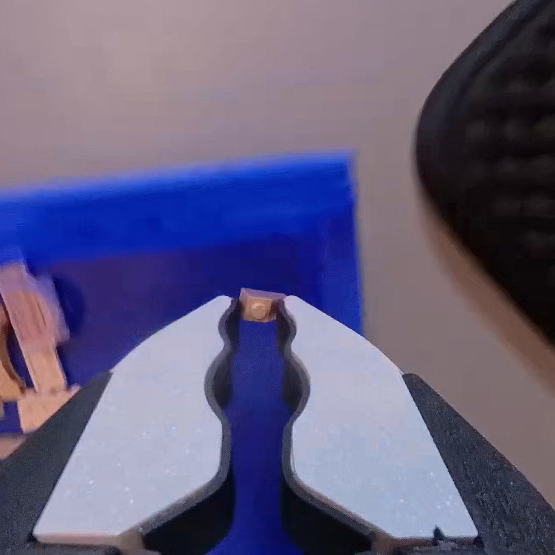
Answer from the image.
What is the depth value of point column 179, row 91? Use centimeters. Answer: It's about 21.7 cm away.
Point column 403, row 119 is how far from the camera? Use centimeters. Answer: The camera is 22.4 cm from point column 403, row 119.
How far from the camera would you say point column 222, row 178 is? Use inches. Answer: I'd say 4.7 in.
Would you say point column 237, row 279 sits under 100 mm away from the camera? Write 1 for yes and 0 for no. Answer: 0
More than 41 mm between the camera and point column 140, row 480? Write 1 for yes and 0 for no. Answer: 1
